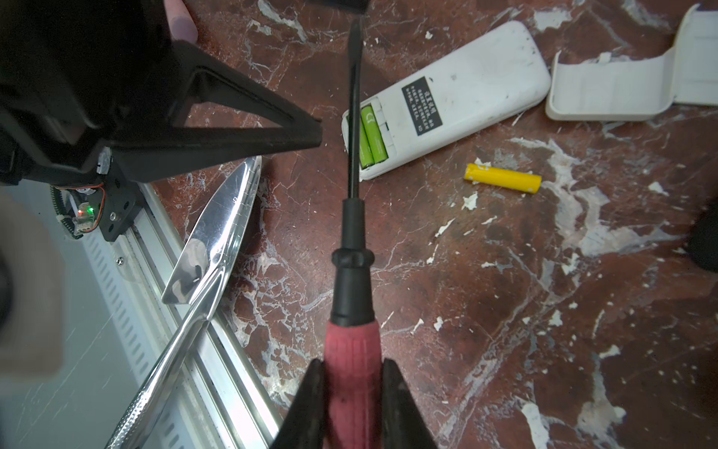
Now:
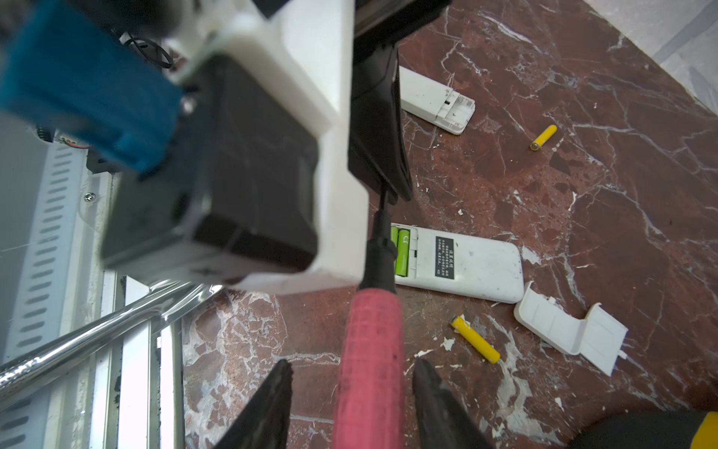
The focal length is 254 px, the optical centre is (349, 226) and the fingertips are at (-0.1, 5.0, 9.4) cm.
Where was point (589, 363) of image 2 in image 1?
[699, 108]
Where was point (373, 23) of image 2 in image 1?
out of view
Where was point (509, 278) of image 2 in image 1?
[520, 71]
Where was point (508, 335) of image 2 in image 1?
[549, 146]
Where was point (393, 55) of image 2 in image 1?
out of view
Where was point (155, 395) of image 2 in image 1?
[236, 377]
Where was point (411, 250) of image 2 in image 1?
[381, 125]
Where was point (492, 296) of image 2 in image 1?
[503, 111]
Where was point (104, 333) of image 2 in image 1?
[178, 346]
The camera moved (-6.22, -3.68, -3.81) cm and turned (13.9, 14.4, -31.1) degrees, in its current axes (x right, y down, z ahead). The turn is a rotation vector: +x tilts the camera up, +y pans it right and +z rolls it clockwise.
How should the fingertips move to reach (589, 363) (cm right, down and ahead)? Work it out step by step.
Same point in image 1: (699, 108)
Lens distortion: small, but non-square pixels can throw off triangulation
Depth by eye: about 22.1 cm
Right of the camera: about 21.0 cm
Down from the camera: about 11.2 cm
From the fingertips = (right, down, depth) - fingertips = (21.0, 11.2, 22.1) - (-0.1, 5.0, 9.4) = (21.1, 6.2, 12.7) cm
Would closing now pinch that exact spot? no
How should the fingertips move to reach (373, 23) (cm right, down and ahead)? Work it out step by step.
Same point in image 1: out of view, so can't triangulate
Depth by eye: about 8.5 cm
Right of the camera: about 0.8 cm
Down from the camera: about -6.4 cm
From the fingertips = (right, down, depth) - fingertips = (0.8, -6.4, 8.5) - (-0.1, 5.0, 9.4) = (0.9, -11.4, -0.9) cm
Would closing now pinch that exact spot? no
